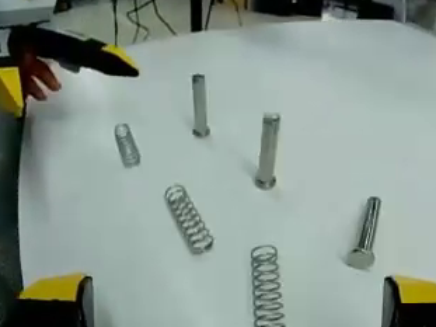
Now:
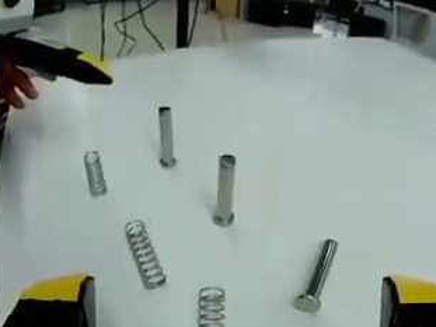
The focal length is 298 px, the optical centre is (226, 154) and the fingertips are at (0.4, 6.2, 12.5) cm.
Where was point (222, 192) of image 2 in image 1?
[264, 156]
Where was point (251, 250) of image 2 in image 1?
[297, 210]
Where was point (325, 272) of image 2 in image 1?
[374, 228]
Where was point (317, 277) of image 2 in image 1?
[366, 232]
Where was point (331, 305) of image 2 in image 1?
[382, 260]
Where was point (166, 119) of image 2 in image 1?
[199, 87]
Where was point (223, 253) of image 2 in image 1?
[269, 214]
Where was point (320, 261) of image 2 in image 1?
[367, 217]
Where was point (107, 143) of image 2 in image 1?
[136, 119]
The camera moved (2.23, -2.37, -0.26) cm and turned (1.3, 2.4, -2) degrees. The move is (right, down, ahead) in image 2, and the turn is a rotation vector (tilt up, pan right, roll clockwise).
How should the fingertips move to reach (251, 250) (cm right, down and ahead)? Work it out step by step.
Match in image 1: (297, 210)
Lens distortion: small
With the camera's turn undone = (297, 210) rotated by (-1.3, -2.4, 2) degrees = (282, 219)
Shift in x = 282 − 251 = 31 px
Pixels from centre = 282 − 226 = 56 px
Depth = (focal length × move right − pixels from centre × move ahead) ÷ shift = (298 × 2.23 − 56 × (-0.26)) ÷ 31 = (664.54 − (-14.56)) ÷ 31 = 679.1 ÷ 31 = 21.9 cm
Right of the camera ≈ 1.9 cm
Down from the camera ≈ 7.3 cm
From the fingertips = (right, down, depth) − fingertips = (1.9, 7.3, 21.9) − (0.4, 6.2, 12.5) = (1.5, 1.1, 9.4) cm
Between the fingers? no
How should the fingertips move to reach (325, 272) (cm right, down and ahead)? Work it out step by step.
Match in image 1: (374, 228)
Lens distortion: too large to triangulate
Depth by eye ≈ 18.8 cm
Right of the camera ≈ 6.9 cm
Down from the camera ≈ 8.3 cm
From the fingertips = (right, down, depth) − fingertips = (6.9, 8.3, 18.8) − (0.4, 6.2, 12.5) = (6.5, 2.1, 6.3) cm
Between the fingers? no
